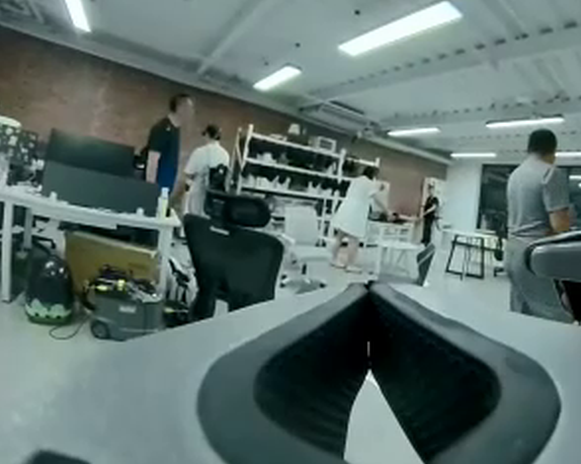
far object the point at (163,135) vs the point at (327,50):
The point at (327,50)
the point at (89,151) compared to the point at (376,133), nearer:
The point at (89,151)
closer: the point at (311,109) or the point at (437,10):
The point at (437,10)
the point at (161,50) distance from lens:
4.14 m
